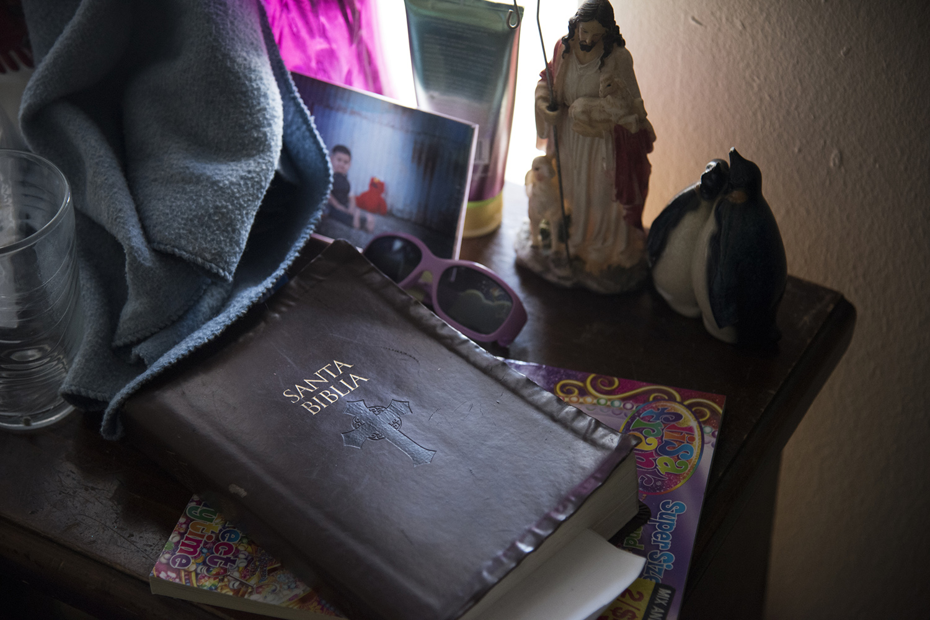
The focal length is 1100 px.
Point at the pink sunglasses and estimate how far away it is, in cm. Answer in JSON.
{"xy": [452, 288], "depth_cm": 61.2}
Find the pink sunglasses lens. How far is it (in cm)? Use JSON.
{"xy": [473, 299], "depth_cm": 60.7}
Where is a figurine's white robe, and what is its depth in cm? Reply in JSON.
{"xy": [591, 163], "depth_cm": 58.5}
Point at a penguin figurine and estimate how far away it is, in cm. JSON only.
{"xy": [740, 262], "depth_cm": 55.7}
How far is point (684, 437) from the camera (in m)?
0.544
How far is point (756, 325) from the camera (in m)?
0.585
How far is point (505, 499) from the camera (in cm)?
47.5
